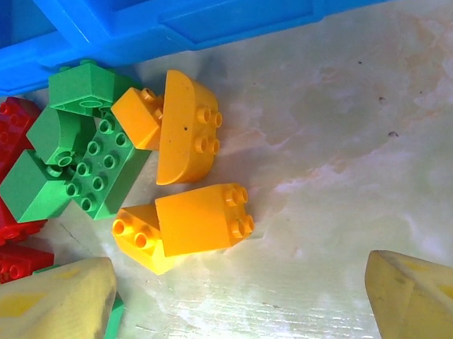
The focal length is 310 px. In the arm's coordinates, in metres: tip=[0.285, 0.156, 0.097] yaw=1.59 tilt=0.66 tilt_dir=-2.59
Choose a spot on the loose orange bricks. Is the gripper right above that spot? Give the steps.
Loose orange bricks: pixel (204, 219)
Going straight down, the gripper lands at: (296, 229)
Error right in the picture ≈ -0.039 m
Error up in the picture ≈ 0.008 m
Picture right, in the arm's axes = (cos(yaw), sin(yaw)) = (cos(1.59), sin(1.59)) = (-0.019, 1.000)
Picture up, in the arm's axes = (-sin(yaw), cos(yaw)) = (-1.000, -0.019)
Move = error right × picture right + error up × picture up = -0.039 × (-0.019, 1.000) + 0.008 × (-1.000, -0.019) = (-0.007, -0.039) m
Target = tip + move = (0.285, 0.156) + (-0.007, -0.039) = (0.278, 0.117) m
Distance to move = √((-0.007)² + (-0.039)²) = 0.040 m
Lined up (within 0.02 m)? 0.040 ≥ 0.02, so no
